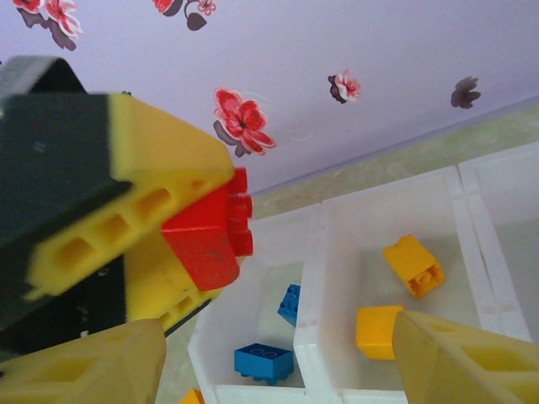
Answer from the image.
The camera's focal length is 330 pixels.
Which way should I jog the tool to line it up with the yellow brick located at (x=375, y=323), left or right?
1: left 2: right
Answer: 2: right
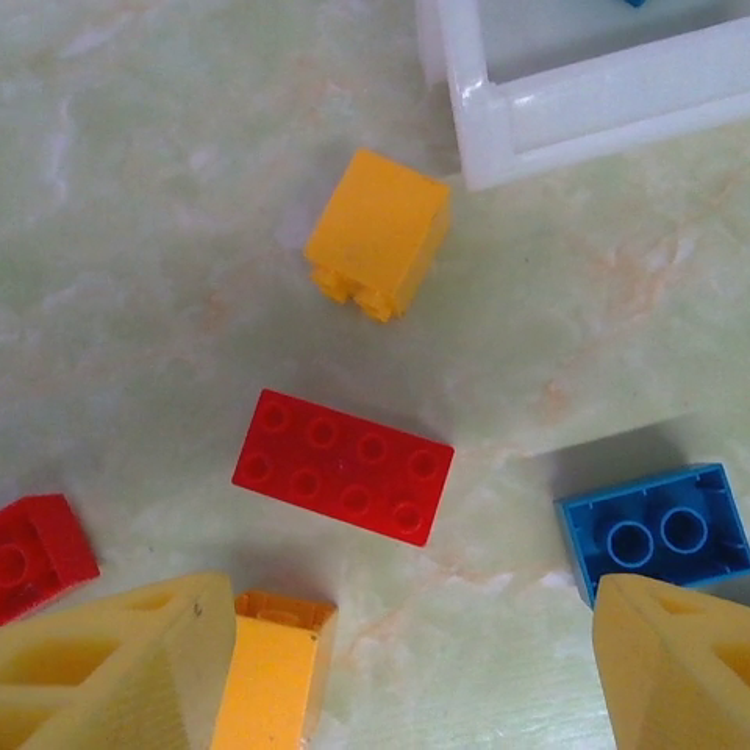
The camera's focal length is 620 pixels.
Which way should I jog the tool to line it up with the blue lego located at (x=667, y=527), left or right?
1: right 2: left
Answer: 1: right
